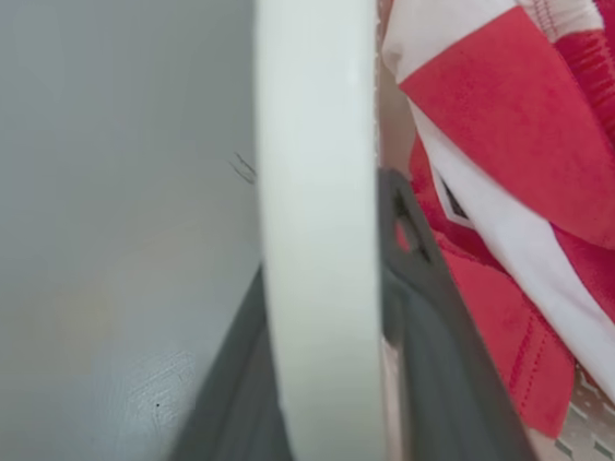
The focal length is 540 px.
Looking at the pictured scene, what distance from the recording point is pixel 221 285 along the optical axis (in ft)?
1.216

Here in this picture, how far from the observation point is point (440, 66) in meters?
0.134

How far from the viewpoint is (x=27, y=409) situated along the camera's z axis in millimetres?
377

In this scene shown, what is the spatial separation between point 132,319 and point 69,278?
5.0 centimetres

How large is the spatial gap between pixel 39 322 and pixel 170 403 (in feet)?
0.336

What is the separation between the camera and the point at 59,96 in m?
0.355

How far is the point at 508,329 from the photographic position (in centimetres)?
15.0

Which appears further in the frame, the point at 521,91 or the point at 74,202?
the point at 74,202

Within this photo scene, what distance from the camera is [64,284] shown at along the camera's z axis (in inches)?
14.53

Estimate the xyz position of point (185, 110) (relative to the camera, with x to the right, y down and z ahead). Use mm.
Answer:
(-83, -82, 360)

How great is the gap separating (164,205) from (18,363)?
0.463 feet

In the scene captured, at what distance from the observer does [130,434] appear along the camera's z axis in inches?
15.02

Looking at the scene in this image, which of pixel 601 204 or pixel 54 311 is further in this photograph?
pixel 54 311

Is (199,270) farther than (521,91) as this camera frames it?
Yes

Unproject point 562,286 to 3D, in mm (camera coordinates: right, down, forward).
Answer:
(68, 15, 142)

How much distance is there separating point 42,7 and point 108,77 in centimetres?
6.5

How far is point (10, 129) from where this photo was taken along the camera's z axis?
0.356 metres

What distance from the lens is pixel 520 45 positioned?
12.6 centimetres

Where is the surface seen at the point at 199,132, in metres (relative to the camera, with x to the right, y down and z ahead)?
(-0.074, -0.067, 0.363)

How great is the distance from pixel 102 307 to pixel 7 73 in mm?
169

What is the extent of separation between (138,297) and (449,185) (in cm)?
28.1
